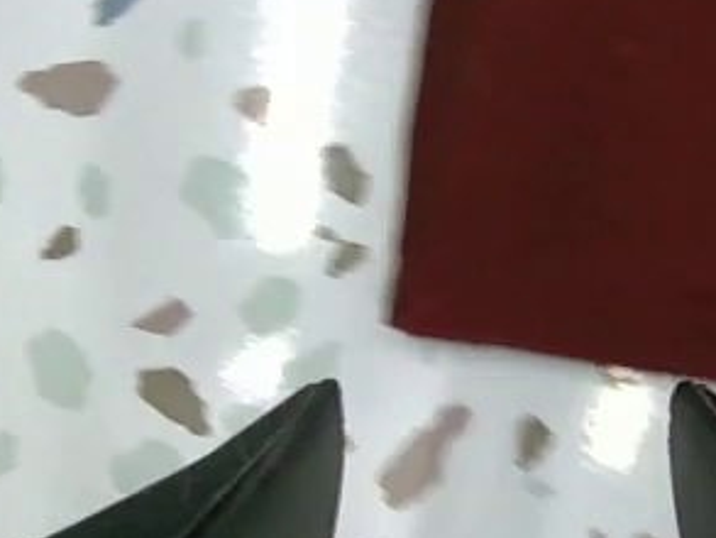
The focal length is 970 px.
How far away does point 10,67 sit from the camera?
0.737ft

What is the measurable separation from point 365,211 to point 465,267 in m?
0.026

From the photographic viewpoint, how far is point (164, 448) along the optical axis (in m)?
0.238

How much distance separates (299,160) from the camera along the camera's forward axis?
218 millimetres

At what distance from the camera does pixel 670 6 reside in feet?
0.642

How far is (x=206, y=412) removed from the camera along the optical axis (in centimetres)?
23.5

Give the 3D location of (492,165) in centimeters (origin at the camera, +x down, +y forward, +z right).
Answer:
(-2.3, 20.9, 3.0)

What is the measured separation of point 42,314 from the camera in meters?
0.236

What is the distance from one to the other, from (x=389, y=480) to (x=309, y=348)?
3.7cm

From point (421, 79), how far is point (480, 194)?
2.8 cm

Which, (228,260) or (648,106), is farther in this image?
(228,260)

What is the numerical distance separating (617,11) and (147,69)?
4.02 inches

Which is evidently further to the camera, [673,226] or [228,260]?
[228,260]

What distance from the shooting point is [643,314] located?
209 mm

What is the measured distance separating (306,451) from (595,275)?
104 millimetres

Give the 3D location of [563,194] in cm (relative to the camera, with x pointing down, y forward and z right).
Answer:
(-1.6, 20.7, 4.5)

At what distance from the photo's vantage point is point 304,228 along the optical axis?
22.1cm

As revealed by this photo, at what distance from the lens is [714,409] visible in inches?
4.89

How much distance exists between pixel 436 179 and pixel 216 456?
0.110 meters

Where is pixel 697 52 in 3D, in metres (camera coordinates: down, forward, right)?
(-0.046, 0.196, 0.072)

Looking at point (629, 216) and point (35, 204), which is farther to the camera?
point (35, 204)
